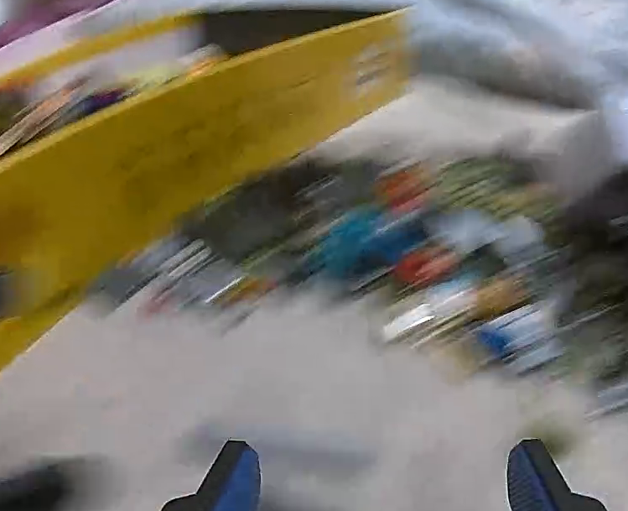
Q1. How far is the box located at [169, 173] to pixel [306, 140] in metres?
A1. 0.142

